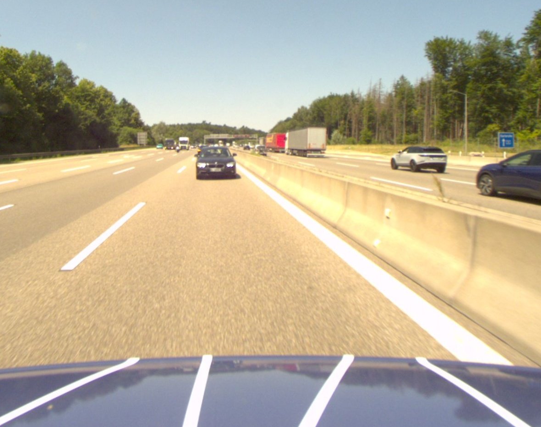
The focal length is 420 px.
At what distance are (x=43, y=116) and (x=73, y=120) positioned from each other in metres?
11.4

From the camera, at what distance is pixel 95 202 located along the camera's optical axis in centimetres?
1185

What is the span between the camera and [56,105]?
56744mm

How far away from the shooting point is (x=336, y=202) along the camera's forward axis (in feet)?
26.3

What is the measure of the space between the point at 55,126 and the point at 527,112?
80193 mm

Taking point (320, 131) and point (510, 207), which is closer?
point (510, 207)

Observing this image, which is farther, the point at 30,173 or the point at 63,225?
the point at 30,173

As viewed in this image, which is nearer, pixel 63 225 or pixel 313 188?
pixel 63 225

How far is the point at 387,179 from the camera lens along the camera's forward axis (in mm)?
22765

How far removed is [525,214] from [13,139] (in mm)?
55296

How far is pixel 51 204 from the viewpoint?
11.4 metres

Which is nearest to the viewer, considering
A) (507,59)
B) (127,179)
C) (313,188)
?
(313,188)

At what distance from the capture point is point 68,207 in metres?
10.9

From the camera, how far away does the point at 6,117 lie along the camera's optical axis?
1692 inches

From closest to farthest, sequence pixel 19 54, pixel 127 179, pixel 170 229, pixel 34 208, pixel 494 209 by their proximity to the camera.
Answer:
pixel 170 229
pixel 34 208
pixel 494 209
pixel 127 179
pixel 19 54

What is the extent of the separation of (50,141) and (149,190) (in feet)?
167

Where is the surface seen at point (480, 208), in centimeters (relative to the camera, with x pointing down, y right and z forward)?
(-28, 586, 1326)

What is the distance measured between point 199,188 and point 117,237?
8.09 metres

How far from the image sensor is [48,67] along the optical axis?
5709cm

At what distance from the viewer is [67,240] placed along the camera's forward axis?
7.15 meters

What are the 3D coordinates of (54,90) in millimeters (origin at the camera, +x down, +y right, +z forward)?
(-18178, -32624, 56125)

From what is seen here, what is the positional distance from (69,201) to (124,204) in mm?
2093

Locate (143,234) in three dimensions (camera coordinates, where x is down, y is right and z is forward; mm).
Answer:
(370, -2458, 7723)
